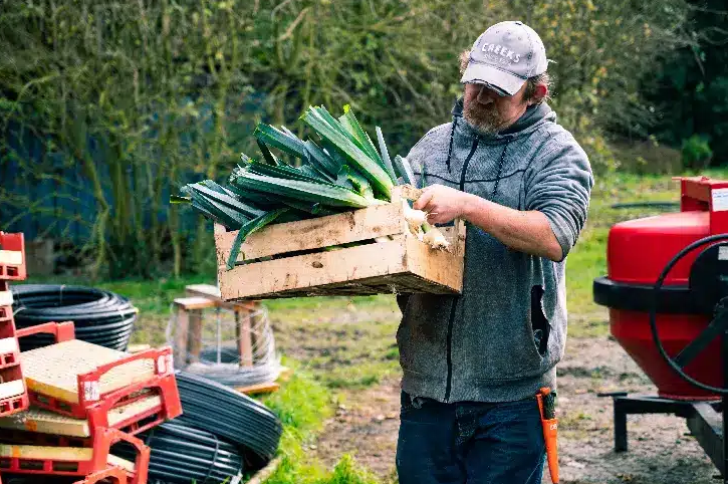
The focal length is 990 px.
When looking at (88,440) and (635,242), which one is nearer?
(88,440)

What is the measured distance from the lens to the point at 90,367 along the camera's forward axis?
4.66 m

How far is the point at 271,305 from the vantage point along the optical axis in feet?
34.7

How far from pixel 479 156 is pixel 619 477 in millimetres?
3163

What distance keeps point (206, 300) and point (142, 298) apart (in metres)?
4.06

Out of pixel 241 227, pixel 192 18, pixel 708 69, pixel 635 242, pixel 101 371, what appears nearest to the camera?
pixel 241 227

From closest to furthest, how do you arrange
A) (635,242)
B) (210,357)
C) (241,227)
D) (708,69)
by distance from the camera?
(241,227)
(635,242)
(210,357)
(708,69)

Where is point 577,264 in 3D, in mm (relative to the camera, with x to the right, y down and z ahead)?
(2593, 274, 12013)

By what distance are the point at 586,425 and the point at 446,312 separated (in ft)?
12.3

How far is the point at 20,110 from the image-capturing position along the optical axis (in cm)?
1127

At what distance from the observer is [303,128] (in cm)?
1193

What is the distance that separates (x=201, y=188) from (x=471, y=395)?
1092 millimetres

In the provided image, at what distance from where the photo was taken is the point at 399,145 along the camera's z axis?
42.6ft

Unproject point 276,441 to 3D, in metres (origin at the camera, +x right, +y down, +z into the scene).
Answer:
(-0.49, 1.13, 5.59)

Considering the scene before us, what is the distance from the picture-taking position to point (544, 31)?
37.4ft

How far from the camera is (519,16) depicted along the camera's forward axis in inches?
454

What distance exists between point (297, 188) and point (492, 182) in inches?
28.3

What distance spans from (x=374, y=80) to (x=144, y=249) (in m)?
3.51

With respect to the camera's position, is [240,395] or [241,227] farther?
[240,395]

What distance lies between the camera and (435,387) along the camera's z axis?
10.7 ft

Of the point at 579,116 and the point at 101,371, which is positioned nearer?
the point at 101,371

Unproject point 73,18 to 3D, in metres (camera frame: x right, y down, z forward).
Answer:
(-3.15, -2.42, 10.73)

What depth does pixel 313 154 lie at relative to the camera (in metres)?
3.11
